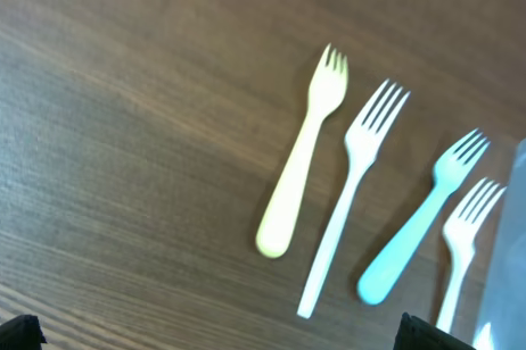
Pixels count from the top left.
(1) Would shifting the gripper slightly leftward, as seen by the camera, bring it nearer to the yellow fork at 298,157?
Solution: No
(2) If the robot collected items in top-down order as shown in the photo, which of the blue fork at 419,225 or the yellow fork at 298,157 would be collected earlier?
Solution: The yellow fork
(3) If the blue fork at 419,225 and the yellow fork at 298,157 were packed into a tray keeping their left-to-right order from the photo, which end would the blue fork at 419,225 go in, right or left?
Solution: Right
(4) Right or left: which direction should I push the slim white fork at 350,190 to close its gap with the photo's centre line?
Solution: Left
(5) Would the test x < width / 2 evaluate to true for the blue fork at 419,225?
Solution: No
